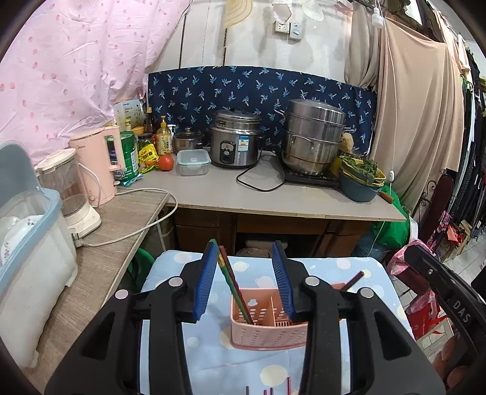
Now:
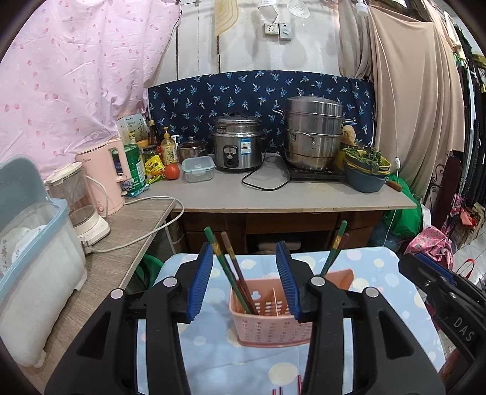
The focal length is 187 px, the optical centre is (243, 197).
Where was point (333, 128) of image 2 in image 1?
[333, 135]
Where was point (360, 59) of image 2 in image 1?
[367, 69]
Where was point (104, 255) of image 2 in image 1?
[96, 249]
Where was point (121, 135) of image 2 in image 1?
[116, 120]
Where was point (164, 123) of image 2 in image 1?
[161, 111]
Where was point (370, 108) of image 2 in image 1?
[370, 117]
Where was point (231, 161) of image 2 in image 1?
[227, 157]
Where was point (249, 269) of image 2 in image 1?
[242, 272]
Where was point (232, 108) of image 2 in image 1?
[233, 102]
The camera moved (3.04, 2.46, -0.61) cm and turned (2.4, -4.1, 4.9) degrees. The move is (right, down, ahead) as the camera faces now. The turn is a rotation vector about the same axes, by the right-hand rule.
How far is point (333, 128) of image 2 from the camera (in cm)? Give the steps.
In image 1: (333, 135)
Lens distortion: too large to triangulate
Estimated depth ≈ 70.4 cm
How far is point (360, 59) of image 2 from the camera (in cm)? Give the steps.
In image 1: (367, 69)
Lens distortion: too large to triangulate
Estimated depth ≈ 77.2 cm
